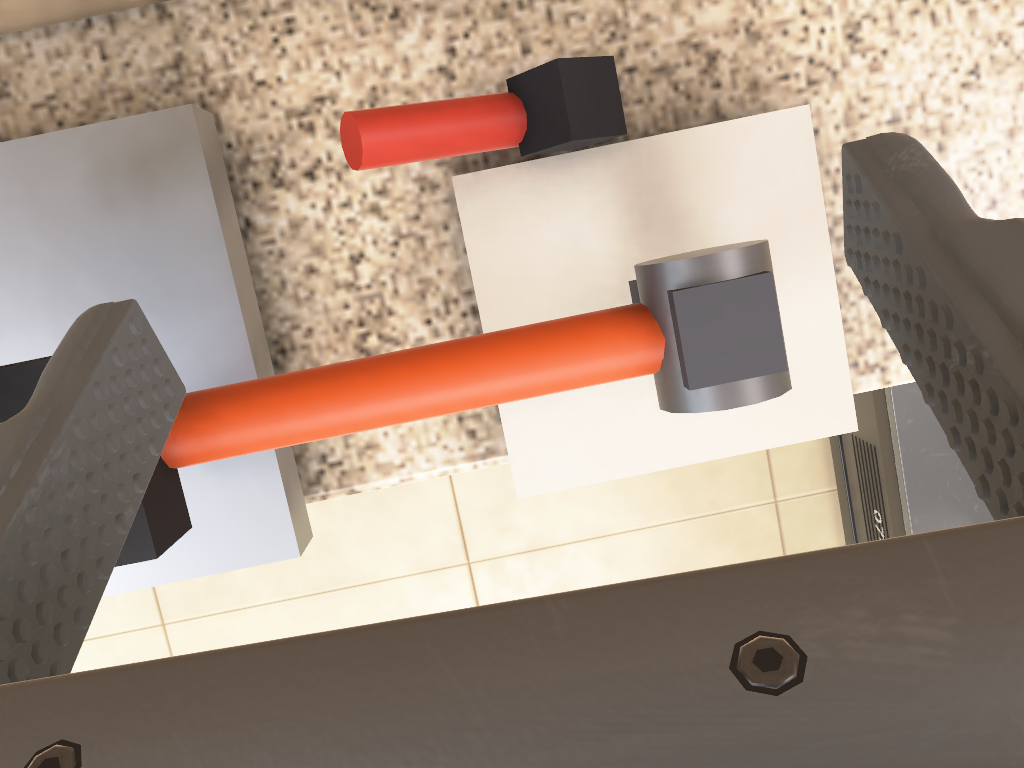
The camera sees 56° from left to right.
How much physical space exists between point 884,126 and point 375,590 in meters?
1.12

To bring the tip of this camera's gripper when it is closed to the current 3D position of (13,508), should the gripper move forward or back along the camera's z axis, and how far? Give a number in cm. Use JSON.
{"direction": "back", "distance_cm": 3.7}

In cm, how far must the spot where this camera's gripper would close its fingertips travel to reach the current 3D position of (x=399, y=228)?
26.6

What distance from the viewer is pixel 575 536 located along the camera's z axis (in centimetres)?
138.4

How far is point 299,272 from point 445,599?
1.04 metres

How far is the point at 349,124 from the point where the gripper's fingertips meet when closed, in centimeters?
19.2

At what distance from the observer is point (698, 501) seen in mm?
1381

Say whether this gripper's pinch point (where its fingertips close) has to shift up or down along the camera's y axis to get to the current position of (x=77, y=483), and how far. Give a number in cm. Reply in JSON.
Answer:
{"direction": "down", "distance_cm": 3.0}

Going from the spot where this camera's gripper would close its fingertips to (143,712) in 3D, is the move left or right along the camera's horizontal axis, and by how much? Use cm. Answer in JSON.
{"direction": "left", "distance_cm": 2.3}

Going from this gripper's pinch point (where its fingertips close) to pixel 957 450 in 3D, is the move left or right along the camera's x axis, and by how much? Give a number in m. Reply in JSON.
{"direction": "right", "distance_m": 0.056}

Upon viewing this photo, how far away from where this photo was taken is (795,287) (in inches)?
14.92

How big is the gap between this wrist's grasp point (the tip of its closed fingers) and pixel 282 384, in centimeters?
14.6

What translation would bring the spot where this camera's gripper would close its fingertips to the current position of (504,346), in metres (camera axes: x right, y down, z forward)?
(0.002, 0.006, 0.128)

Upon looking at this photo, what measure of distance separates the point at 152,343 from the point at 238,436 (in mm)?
131

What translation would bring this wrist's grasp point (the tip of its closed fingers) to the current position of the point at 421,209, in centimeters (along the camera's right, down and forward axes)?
(-3.4, -5.7, 25.6)

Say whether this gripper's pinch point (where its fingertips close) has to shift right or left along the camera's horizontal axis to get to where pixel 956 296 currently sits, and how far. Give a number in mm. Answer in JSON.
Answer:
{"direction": "right", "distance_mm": 53}

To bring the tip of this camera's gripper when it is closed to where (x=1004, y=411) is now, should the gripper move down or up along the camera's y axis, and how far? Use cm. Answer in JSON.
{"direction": "down", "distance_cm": 2.0}

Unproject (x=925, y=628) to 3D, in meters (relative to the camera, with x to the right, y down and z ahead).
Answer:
(0.026, 0.015, 0.061)

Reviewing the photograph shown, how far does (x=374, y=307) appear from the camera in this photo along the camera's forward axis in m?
0.41

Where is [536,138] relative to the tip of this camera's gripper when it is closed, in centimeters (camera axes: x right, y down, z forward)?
(1.3, -7.1, 19.3)
